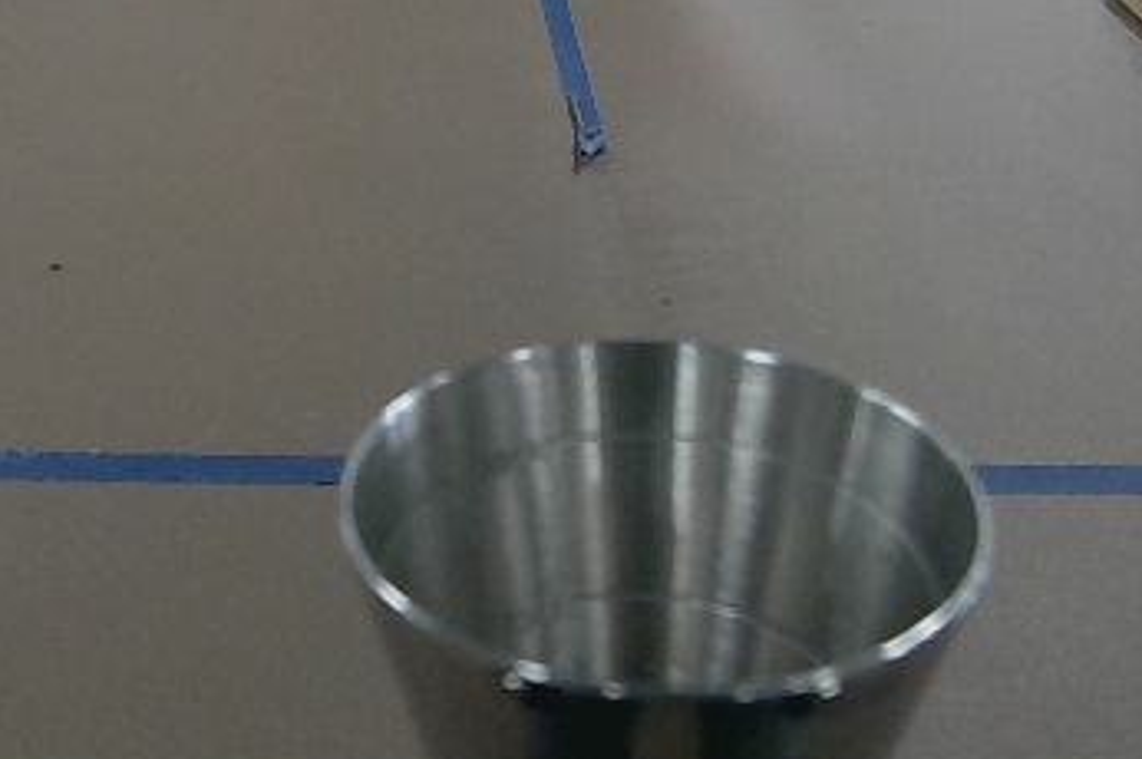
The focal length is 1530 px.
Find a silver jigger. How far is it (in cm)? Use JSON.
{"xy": [674, 572], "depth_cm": 21.5}
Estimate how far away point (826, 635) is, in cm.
20.4
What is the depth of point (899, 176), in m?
0.471
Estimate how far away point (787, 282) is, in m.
0.409
